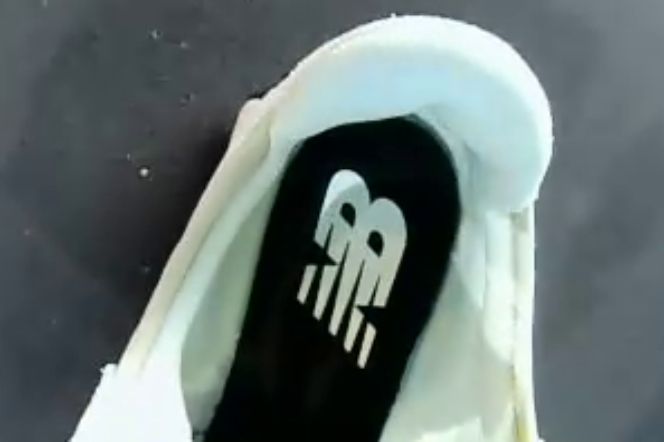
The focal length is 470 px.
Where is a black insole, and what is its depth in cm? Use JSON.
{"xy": [363, 222], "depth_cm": 14.6}
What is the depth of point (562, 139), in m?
0.188
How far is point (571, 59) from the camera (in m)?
0.182
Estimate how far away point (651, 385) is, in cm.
21.6
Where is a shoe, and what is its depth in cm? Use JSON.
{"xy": [323, 369], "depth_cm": 15.6}
